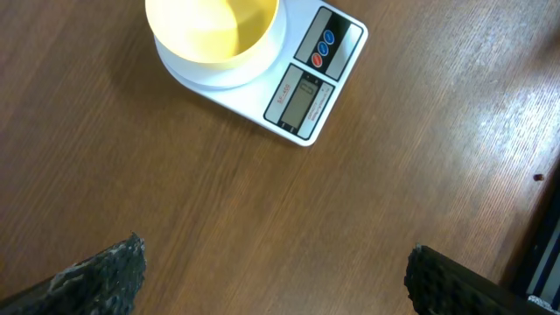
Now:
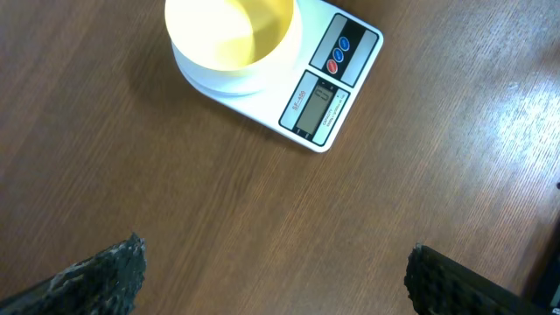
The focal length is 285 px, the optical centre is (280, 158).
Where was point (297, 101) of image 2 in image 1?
[281, 94]
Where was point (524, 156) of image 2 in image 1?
[503, 149]
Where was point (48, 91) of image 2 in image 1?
[25, 84]
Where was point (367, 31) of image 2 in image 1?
[352, 24]
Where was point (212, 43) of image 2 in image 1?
[195, 35]
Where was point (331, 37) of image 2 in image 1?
[315, 30]
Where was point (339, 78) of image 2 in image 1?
[324, 71]
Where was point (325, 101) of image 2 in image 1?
[310, 94]
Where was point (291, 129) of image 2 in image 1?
[276, 122]
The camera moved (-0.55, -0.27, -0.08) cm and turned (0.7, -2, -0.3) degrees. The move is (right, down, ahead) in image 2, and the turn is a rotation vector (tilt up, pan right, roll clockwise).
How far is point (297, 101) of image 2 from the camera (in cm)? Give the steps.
Same point in image 1: (281, 94)
Lens distortion: small
With the camera's turn undone = (281, 94) rotated by (-0.7, 2, 0.3) degrees = (291, 98)
Disparity in x = 291 − 297 = -6 px, too small to triangulate
Estimated depth ≈ 30.7 cm
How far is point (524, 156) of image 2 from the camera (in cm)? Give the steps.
Same point in image 1: (503, 149)
Lens distortion: small
With the camera's turn undone = (503, 149) rotated by (-0.7, 2, 0.3) degrees = (519, 154)
Disparity in x = 519 − 524 = -5 px, too small to triangulate
Estimated depth ≈ 30.6 cm
